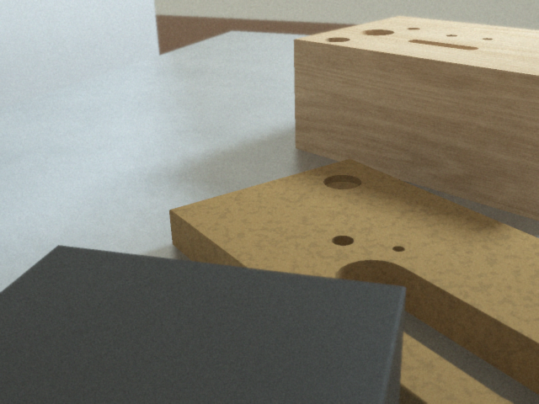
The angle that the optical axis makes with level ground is 24 deg.
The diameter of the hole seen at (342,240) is 1 centimetre.
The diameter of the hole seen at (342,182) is 2 centimetres.
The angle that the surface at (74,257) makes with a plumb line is 90 deg.
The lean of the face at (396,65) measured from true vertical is 0 deg.
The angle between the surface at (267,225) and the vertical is 90 deg.
